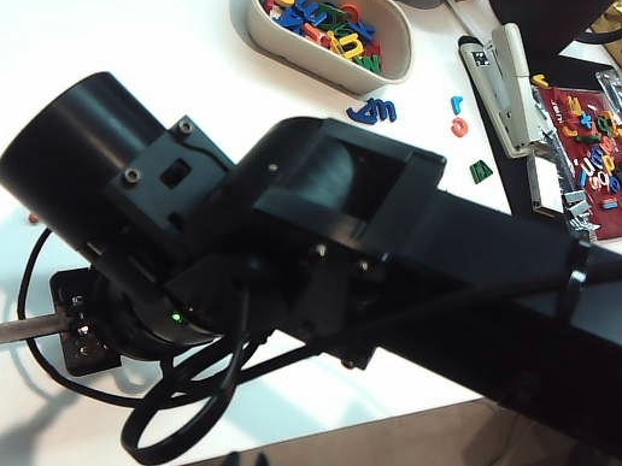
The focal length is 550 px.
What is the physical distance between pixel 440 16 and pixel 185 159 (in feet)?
2.055

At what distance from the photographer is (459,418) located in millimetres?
1509

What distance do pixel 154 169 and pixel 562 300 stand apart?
135mm

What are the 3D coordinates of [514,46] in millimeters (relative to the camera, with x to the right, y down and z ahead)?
(242, -222, 670)

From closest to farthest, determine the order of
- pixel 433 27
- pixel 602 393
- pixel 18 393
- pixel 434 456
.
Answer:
pixel 602 393 → pixel 18 393 → pixel 433 27 → pixel 434 456

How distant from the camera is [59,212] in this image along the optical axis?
193mm

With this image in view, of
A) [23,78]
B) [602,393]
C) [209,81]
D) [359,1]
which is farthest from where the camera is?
[359,1]

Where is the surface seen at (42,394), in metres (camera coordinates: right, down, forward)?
(-0.177, 0.107, 0.355)

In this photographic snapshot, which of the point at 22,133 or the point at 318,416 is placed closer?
the point at 22,133

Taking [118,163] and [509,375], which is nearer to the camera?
[509,375]

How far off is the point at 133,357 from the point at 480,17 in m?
0.689

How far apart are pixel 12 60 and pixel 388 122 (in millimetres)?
367

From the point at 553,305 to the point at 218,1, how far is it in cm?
49.9

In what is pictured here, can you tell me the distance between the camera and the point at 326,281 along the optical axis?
15.9 centimetres

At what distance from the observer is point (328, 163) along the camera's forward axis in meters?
0.170

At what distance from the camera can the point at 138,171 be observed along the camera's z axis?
0.185 m

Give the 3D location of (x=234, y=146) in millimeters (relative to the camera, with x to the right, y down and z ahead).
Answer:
(-70, -79, 499)

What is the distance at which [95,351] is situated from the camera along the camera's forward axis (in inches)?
11.68

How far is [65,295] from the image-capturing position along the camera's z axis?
0.971 feet

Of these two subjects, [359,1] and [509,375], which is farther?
[359,1]

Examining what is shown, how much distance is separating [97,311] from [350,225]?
0.183 meters

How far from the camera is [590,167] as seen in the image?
77.5 centimetres

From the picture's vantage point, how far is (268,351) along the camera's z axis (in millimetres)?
441
